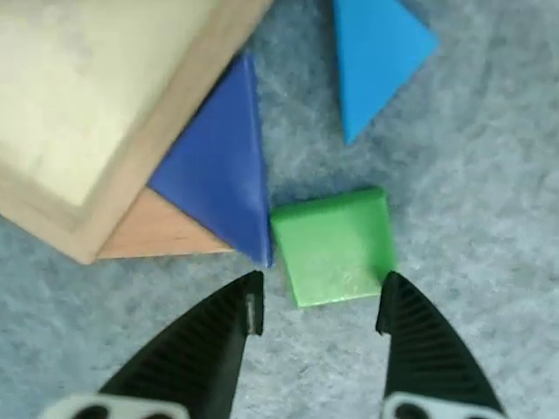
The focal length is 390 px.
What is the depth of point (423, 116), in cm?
11.2
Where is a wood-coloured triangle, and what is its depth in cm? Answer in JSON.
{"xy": [162, 234], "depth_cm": 12.3}
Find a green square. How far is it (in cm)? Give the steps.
Position in the image: (336, 247)
Endpoints: (283, 257), (391, 238)
Span in pixels = √((391 - 283)² + (257 - 238)²) = 110 px
Physical span ≈ 3.4 cm
Depth = focal length × physical span / span in pixels = 390 × 3.4 / 110 = 12.1 cm
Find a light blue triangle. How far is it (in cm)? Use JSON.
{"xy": [376, 52], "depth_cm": 9.7}
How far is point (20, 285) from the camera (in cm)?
14.7
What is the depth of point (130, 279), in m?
0.14
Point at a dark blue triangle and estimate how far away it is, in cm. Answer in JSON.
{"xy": [219, 170], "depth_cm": 11.3}
